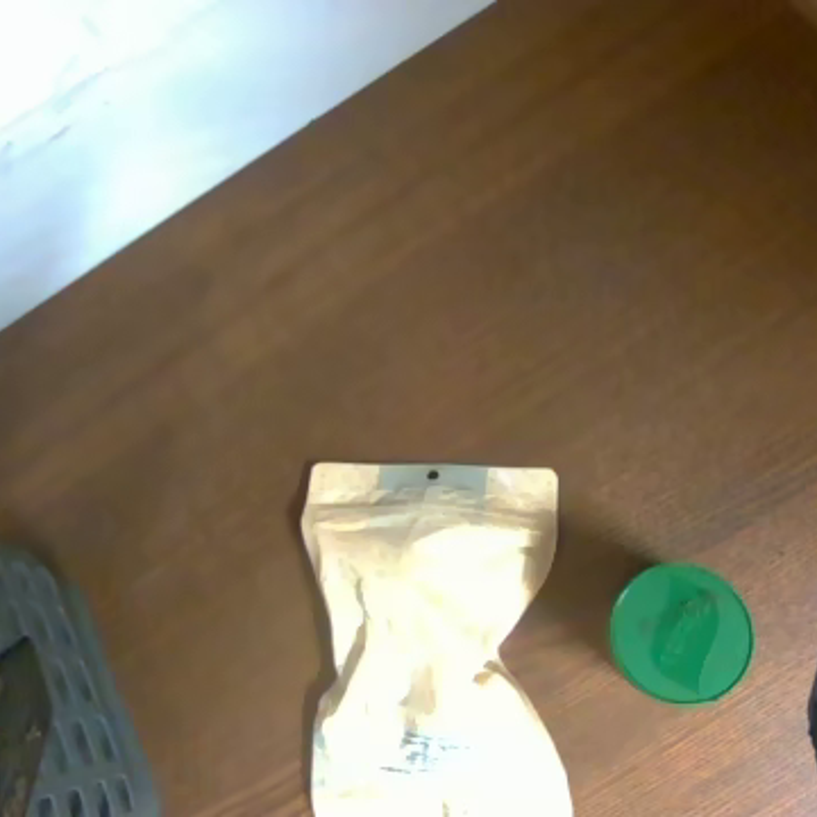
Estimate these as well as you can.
<question>If a robot misplaced the beige paper pouch onto the green-lidded jar's location, which direction in the image fixes it, right or left?</question>
<answer>Left.</answer>
<question>Does the green-lidded jar fall inside the left half of the frame?</question>
<answer>No.</answer>
